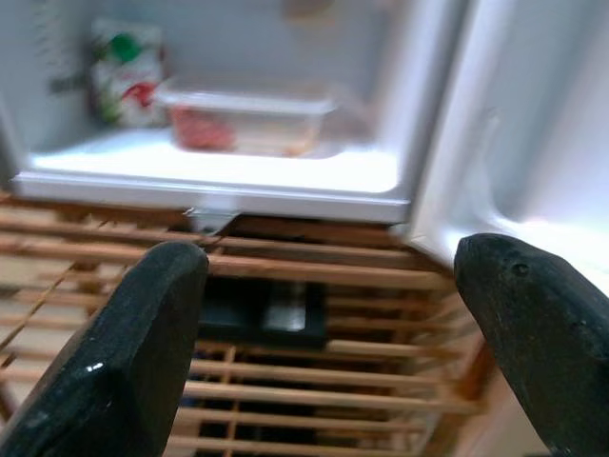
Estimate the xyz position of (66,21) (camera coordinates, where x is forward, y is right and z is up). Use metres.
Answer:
(0.388, -0.242, 0.204)

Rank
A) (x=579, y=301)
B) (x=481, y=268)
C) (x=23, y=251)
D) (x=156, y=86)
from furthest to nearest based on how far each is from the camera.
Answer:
(x=156, y=86) → (x=23, y=251) → (x=481, y=268) → (x=579, y=301)

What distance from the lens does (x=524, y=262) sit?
75mm

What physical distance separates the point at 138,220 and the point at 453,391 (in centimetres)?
40.1

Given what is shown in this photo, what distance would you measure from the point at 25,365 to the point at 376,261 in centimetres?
42.8

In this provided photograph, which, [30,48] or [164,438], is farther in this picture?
[30,48]

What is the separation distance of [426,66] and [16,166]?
0.37 m

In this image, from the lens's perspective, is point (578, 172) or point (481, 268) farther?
point (578, 172)

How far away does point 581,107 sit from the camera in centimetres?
21.4

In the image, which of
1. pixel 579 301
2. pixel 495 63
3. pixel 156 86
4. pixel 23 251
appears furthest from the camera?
pixel 156 86

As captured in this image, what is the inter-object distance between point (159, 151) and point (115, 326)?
1.227ft

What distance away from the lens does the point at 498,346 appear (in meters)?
0.08

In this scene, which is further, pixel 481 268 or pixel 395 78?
pixel 395 78

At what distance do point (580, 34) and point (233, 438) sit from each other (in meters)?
0.64

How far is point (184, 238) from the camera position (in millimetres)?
351

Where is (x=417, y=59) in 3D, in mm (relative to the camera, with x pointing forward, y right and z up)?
(318, 93, 136)

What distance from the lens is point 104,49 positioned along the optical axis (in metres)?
0.41

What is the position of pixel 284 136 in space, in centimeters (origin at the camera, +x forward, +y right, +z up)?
(40.6, -2.1, 9.1)

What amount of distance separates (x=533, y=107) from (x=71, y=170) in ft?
1.24

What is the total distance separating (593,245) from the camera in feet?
0.71

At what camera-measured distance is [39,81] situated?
36.0 cm

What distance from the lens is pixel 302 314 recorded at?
480mm

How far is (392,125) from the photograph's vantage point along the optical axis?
0.38 meters
